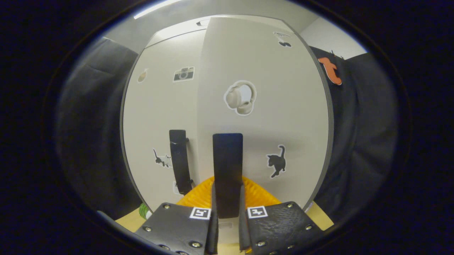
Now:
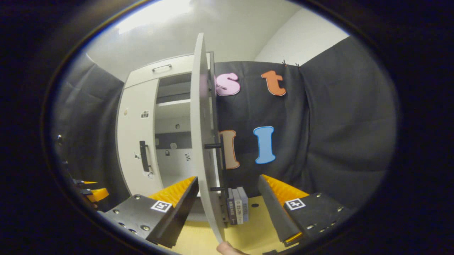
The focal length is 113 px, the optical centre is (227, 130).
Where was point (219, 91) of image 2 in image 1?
hidden
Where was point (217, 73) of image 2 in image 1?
hidden
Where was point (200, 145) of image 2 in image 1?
moved
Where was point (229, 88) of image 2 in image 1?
hidden
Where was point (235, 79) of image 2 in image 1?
hidden
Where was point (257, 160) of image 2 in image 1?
hidden
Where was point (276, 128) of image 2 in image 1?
hidden
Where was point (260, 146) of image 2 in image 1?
hidden
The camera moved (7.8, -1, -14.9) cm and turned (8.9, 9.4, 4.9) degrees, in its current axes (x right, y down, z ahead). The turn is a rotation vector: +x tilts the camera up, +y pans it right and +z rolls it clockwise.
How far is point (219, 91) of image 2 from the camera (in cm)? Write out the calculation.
Same point in image 1: hidden, so can't triangulate
Depth by eye ≈ 81.0 cm
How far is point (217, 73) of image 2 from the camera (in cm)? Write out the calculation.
Same point in image 1: hidden, so can't triangulate
Depth by eye ≈ 82.7 cm
